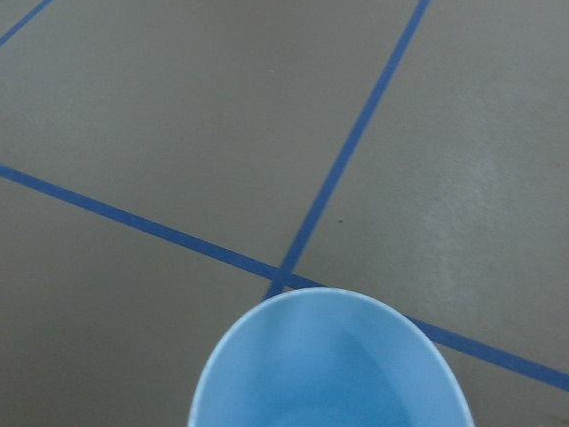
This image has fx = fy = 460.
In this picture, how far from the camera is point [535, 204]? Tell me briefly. 33.1 centimetres from the camera.
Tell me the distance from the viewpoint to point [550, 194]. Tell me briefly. I'd say 33.5 centimetres.
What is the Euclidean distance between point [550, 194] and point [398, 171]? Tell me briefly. About 10.9 centimetres.
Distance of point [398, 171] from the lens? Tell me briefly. 35.6 centimetres from the camera.
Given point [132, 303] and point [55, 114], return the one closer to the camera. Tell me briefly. Point [132, 303] is nearer the lens.
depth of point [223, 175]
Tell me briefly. It's roughly 36.7 centimetres from the lens.
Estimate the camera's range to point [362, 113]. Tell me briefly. It's roughly 39.2 centimetres from the lens.
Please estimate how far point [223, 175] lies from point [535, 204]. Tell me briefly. roughly 23.4 centimetres
